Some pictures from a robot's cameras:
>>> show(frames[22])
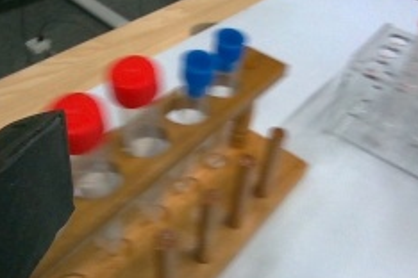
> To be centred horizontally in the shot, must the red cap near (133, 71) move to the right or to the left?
right
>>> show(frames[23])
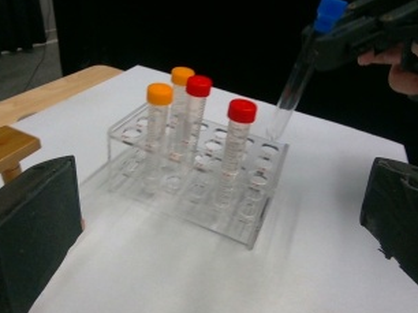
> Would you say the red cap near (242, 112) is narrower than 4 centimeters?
yes
